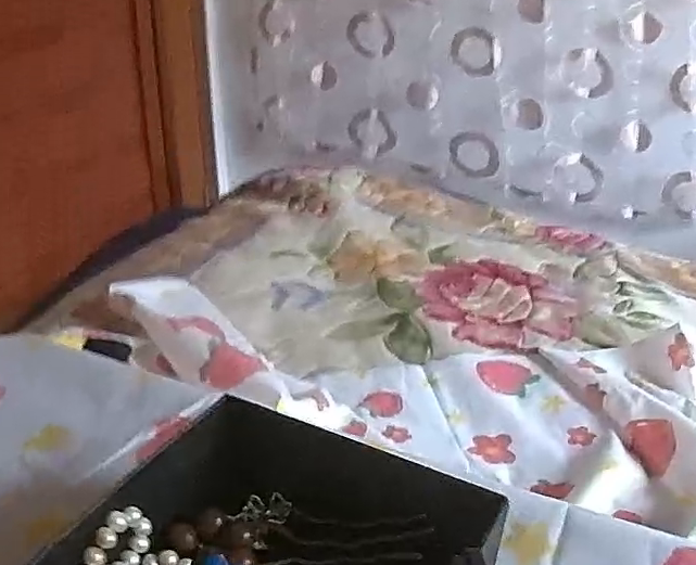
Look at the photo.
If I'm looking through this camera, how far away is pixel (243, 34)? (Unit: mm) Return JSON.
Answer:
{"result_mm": 2135}
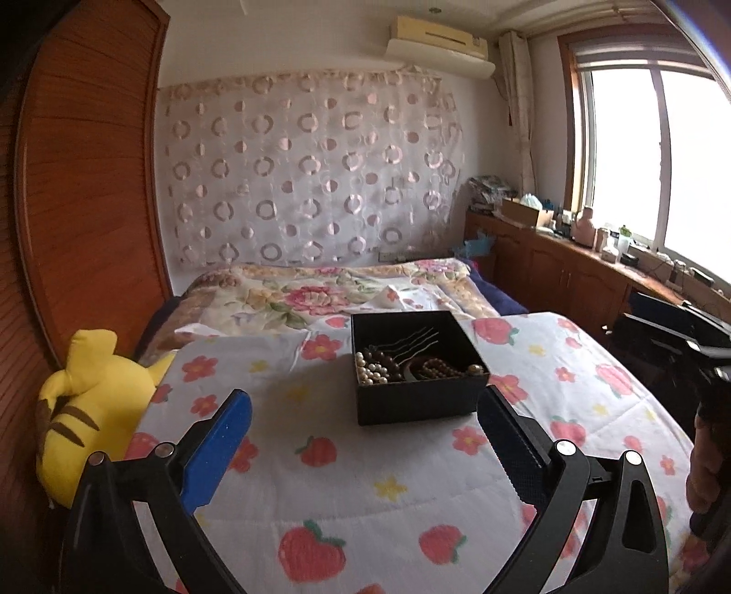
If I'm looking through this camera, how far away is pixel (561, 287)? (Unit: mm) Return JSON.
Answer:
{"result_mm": 1315}
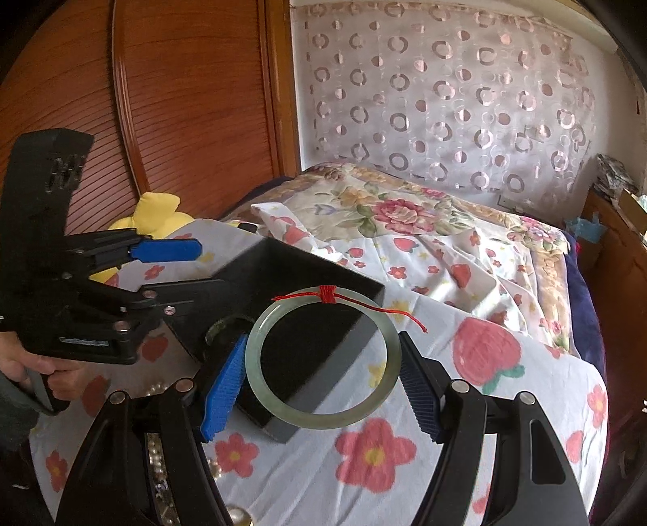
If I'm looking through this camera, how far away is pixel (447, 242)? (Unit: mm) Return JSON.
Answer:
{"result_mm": 757}
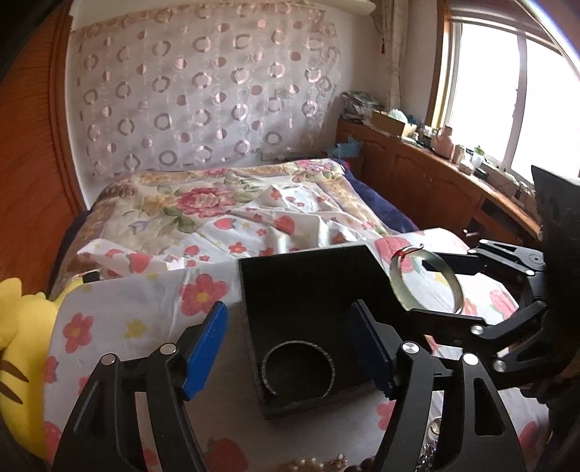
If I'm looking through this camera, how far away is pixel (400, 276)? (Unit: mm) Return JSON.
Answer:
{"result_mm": 137}
